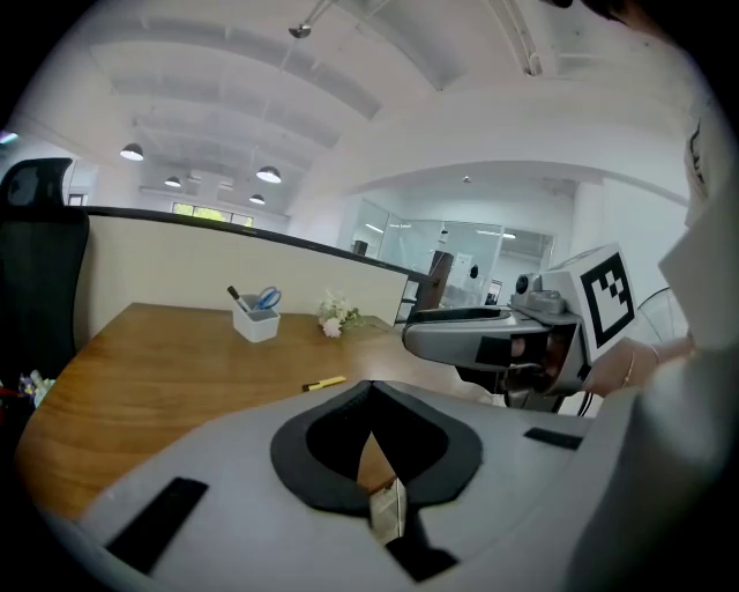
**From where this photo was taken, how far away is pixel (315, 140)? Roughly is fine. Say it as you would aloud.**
three hundred ten centimetres

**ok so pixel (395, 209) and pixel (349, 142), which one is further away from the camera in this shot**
pixel (395, 209)

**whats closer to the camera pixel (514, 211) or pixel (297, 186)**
pixel (514, 211)

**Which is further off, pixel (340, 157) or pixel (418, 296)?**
pixel (340, 157)

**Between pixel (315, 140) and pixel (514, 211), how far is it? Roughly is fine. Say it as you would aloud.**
four hundred thirty-seven centimetres

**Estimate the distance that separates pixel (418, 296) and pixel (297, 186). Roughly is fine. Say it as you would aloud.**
five hundred fifty-three centimetres

